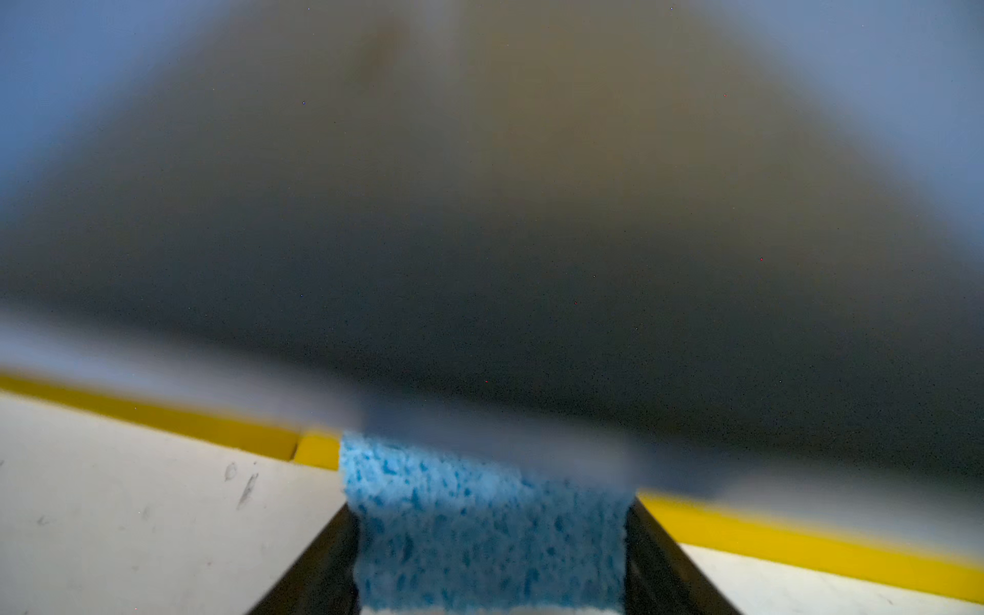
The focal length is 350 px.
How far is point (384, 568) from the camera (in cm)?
7.4
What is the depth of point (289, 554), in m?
0.12
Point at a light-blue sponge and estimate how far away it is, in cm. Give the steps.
Location: (476, 534)
Edge pixels: (359, 521), (625, 548)
Size in the image = √((625 − 359)² + (548 − 521)²) = 267 px
True size ≈ 5.9 cm
Distance = focal length × true size ÷ size in the image = 350 × 5.9 ÷ 267 = 7.7 cm
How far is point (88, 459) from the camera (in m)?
0.13
